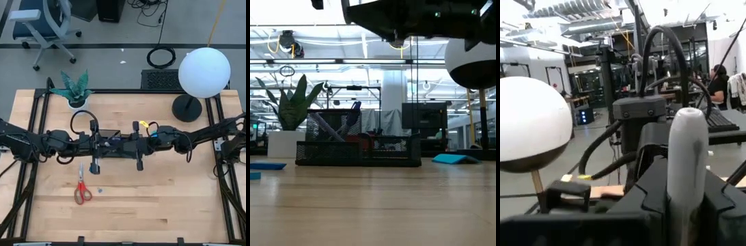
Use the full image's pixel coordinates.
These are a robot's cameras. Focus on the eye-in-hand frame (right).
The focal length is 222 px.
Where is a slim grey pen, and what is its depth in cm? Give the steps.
Position in the image: (686, 157)
Edges: (667, 175), (705, 177)
Size in the image = √((705 − 667)² + (177 − 175)²) = 38 px
Real size ≈ 1.2 cm
Distance from the camera = focal length × real size ÷ size in the image = 222 × 1.2 ÷ 38 = 7.0 cm
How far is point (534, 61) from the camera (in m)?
5.178
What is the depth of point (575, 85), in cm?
534.3
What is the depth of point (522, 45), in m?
4.972
